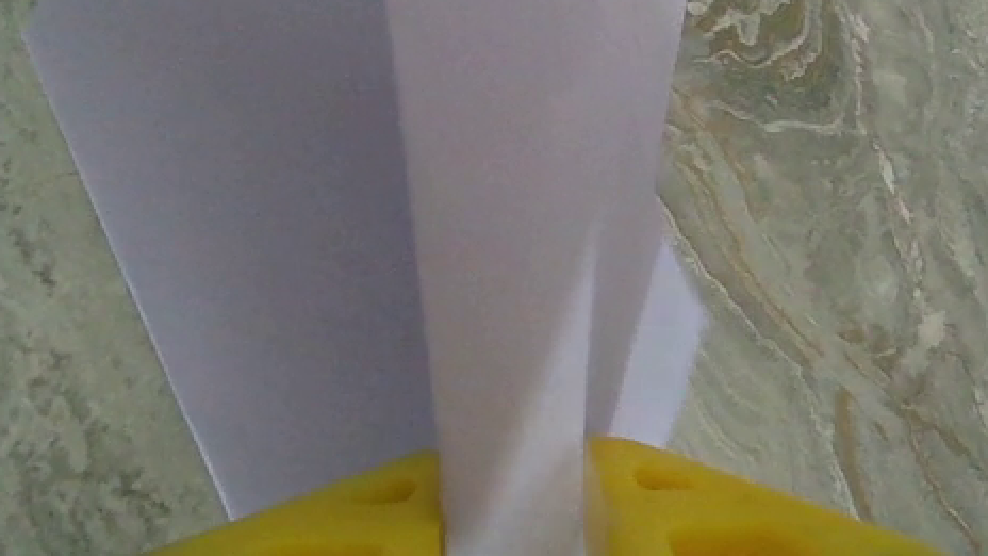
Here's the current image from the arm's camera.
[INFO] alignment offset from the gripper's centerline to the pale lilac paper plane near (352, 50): left: 2.6 cm, up: 3.4 cm
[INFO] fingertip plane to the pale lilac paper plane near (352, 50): 5.5 cm
